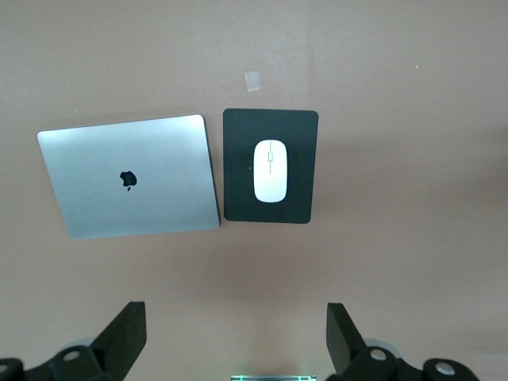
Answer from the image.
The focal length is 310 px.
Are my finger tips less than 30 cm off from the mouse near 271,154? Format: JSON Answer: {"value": false}
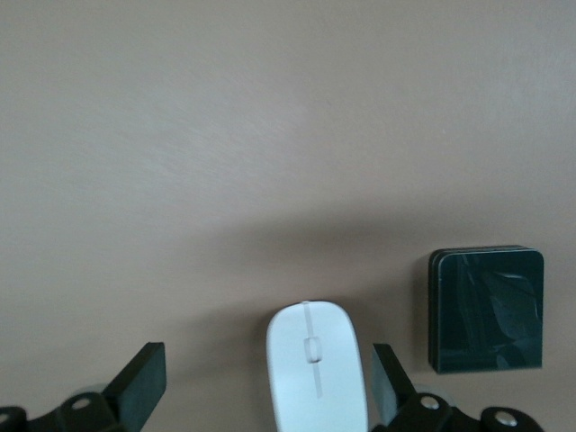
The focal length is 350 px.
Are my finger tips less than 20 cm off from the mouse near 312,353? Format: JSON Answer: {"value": true}
